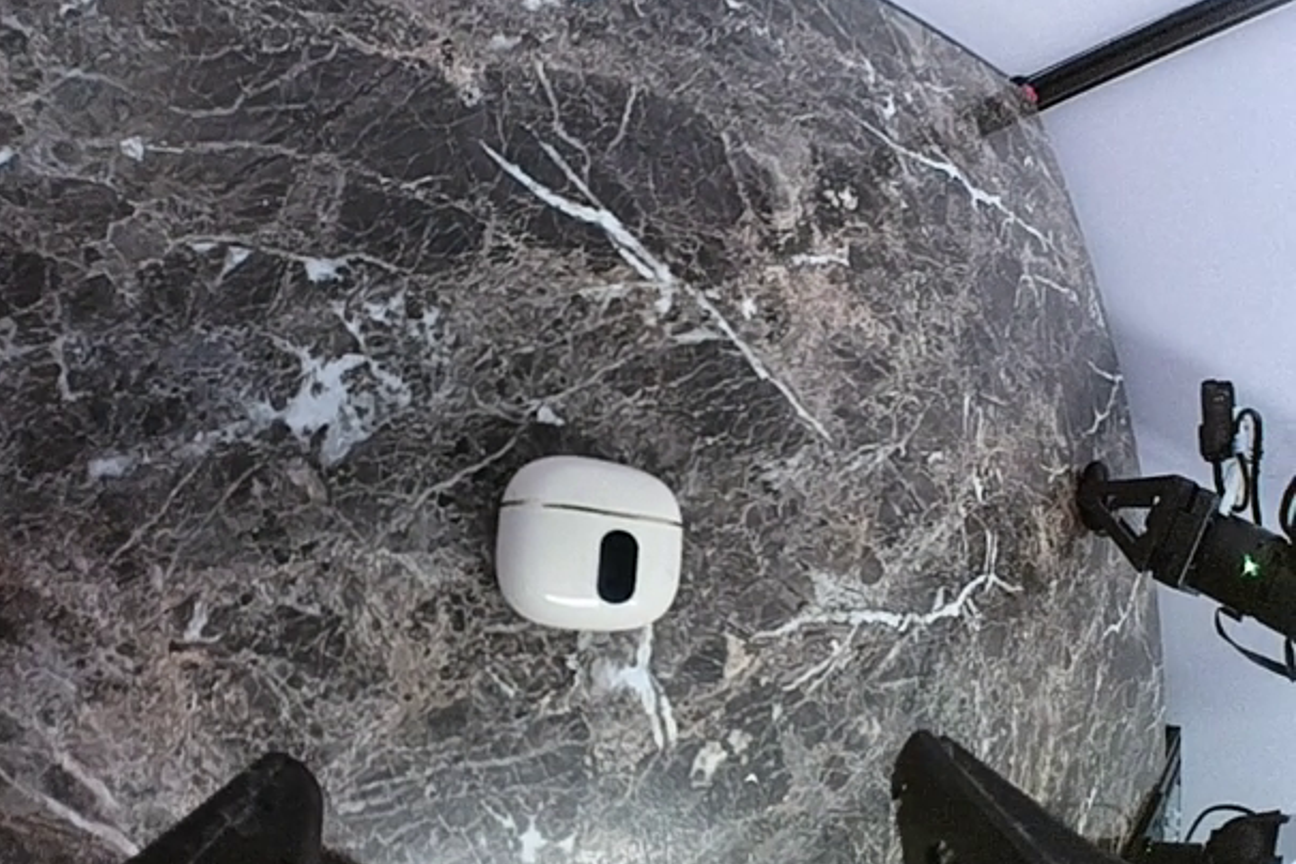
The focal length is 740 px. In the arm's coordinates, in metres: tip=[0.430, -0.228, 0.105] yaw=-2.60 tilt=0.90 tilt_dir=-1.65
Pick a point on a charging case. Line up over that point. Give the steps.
Charging case: pixel (552, 561)
Where the gripper would land: (390, 714)
Gap right in the image: about 0.033 m
Gap up in the image: about 0.040 m
Image right, in the arm's axes = (cos(yaw), sin(yaw)) = (cos(-2.60), sin(-2.60)) = (-0.857, -0.516)
Image up, in the arm's axes = (-sin(yaw), cos(yaw)) = (0.516, -0.857)
Move = gap right * image right + gap up * image up = 0.033 * (-0.857, -0.516) + 0.040 * (0.516, -0.857) = (-0.008, -0.051) m
Goal = tip + move = (0.430, -0.228) + (-0.008, -0.051) = (0.422, -0.279) m
Length of the move = sqrt((-0.008)^2 + (-0.051)^2) = 0.052 m
Lined up to begin with (within 0.02 m)? 0.052 >= 0.02, so no
